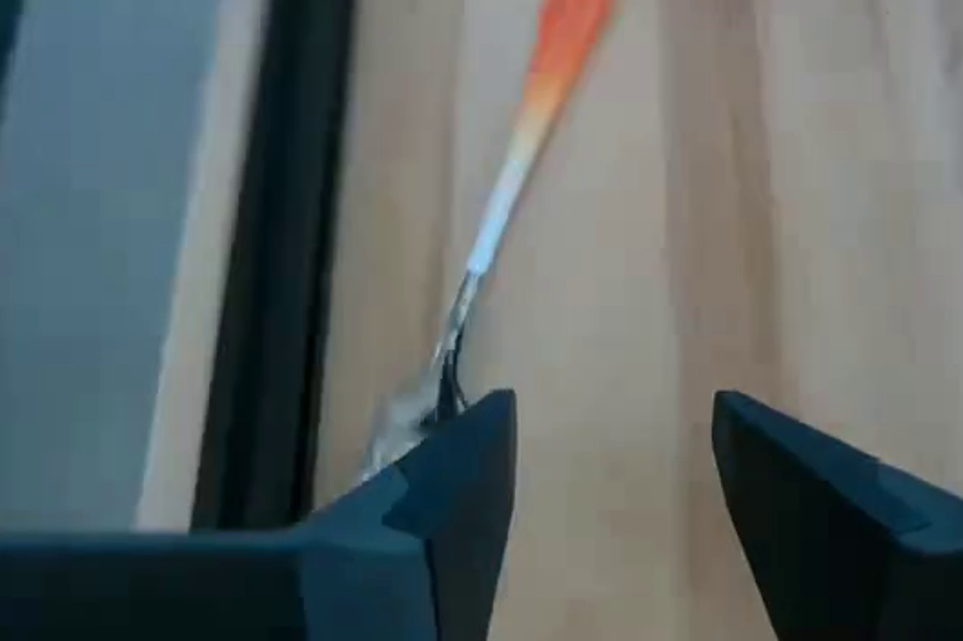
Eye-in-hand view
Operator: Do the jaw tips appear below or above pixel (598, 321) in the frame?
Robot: The jaw tips appear below pixel (598, 321) in the frame.
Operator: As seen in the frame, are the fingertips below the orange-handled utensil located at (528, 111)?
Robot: Yes.
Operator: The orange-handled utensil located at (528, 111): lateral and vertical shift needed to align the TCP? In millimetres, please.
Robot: You'd go 24 millimetres to the left and 53 millimetres up.
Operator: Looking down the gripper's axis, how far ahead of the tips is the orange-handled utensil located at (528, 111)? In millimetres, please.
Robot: The orange-handled utensil located at (528, 111) is 98 millimetres ahead.
